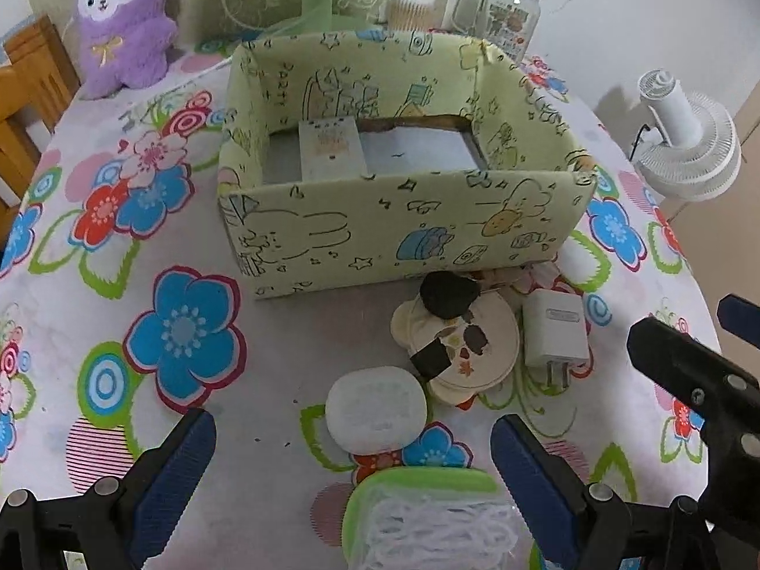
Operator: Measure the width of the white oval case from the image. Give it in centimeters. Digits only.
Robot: 5.3
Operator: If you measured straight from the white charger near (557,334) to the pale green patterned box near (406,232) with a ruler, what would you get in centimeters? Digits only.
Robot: 11.6
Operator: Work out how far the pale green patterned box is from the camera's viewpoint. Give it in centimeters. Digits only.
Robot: 16.8
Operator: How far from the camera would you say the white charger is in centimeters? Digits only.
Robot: 19.4
